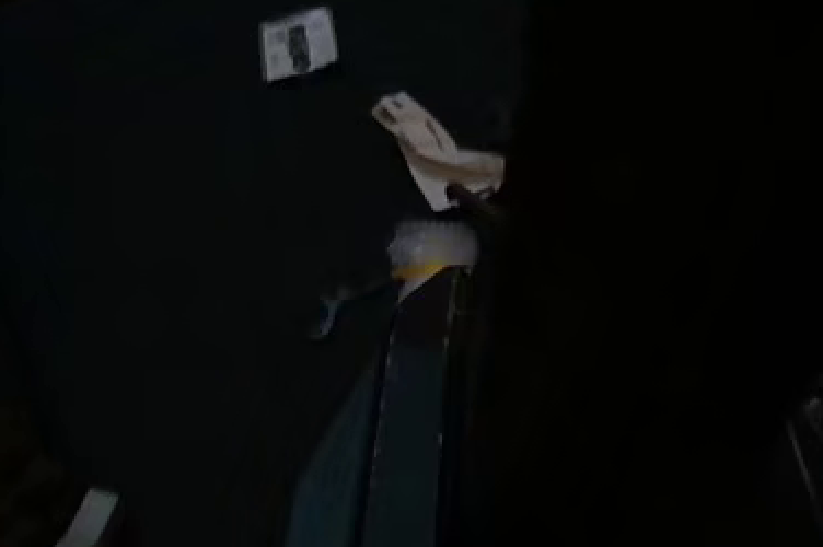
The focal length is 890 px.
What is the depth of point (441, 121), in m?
1.097
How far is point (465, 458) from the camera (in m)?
0.066
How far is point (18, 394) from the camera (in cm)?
82.6
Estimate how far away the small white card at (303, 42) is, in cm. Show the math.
Actual span ≈ 10.0 cm
Opposite edges: (261, 53), (333, 35)
Span in pixels = √((333 - 261)² + (53 - 35)²) = 74 px
Depth = focal length · actual span / span in pixels = 890 · 10.0 / 74 = 120.3 cm
